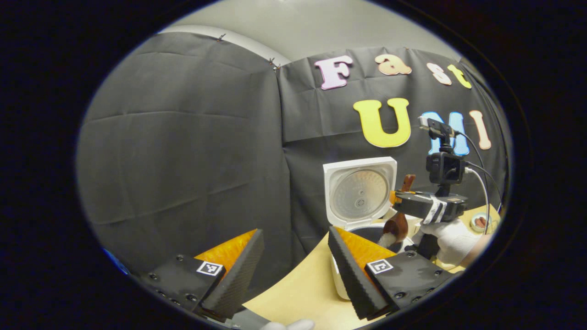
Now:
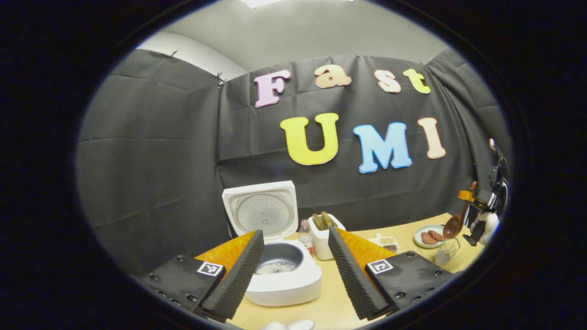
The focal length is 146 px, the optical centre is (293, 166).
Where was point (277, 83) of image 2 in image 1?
[340, 67]
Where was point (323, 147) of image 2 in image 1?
[397, 130]
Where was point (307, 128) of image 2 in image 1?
[381, 110]
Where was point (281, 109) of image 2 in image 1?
[350, 92]
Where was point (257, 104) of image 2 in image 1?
[323, 86]
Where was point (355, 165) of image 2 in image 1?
[425, 150]
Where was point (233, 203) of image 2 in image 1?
[334, 180]
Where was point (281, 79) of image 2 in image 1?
[344, 64]
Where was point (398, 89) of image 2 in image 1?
[449, 81]
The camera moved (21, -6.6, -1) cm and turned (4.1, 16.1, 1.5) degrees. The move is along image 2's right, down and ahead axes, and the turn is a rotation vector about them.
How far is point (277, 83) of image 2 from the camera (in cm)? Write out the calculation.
Match in image 1: (340, 67)
Lens distortion: too large to triangulate
Depth by eye ~ 92.6 cm
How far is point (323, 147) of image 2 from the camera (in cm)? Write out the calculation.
Match in image 1: (397, 130)
Lens distortion: too large to triangulate
Depth by eye ~ 84.7 cm
